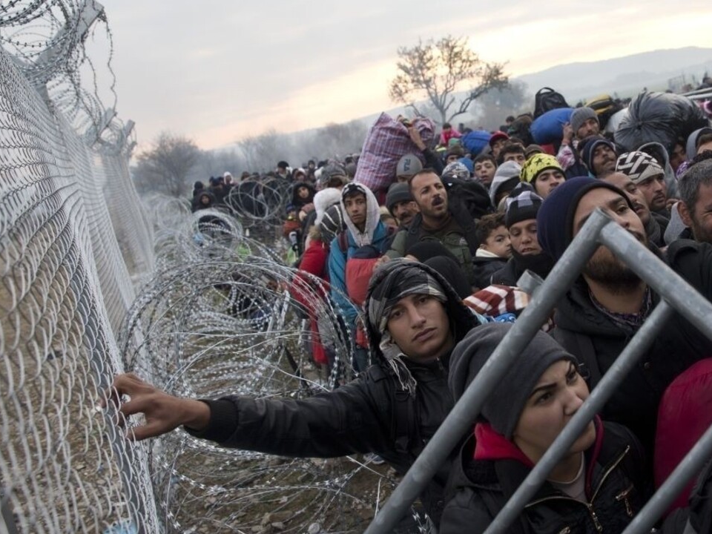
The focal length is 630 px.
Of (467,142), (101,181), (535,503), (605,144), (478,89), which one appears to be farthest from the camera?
(478,89)

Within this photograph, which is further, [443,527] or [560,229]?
[560,229]

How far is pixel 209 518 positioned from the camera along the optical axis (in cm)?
365

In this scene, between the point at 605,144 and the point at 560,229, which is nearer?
the point at 560,229

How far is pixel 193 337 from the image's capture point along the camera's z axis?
7948 millimetres

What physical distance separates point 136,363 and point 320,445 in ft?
7.09

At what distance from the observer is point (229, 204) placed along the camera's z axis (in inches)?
546

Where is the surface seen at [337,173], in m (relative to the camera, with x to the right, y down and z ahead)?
(-0.24, -1.26, 8.57)

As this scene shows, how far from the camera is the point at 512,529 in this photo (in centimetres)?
148

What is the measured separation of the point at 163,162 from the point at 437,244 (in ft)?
152

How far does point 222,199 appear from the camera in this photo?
17.2 meters

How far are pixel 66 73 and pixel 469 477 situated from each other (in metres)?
4.36

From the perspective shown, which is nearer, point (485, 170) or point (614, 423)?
point (614, 423)

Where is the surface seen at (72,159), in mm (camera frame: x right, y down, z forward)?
(-2314, -876, 5282)

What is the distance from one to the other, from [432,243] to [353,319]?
1053 millimetres

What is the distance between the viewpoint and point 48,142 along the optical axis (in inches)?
154

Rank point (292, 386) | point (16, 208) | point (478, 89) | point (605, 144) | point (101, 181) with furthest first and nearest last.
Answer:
point (478, 89) > point (101, 181) > point (292, 386) > point (605, 144) > point (16, 208)

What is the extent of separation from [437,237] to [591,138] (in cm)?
180

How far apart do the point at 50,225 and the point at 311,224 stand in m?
4.41

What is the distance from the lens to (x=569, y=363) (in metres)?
1.60

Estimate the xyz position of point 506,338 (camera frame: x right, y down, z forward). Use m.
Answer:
(0.22, 0.11, 0.93)

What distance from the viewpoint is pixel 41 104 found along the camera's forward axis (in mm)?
4343

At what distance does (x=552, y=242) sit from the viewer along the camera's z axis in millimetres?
2290
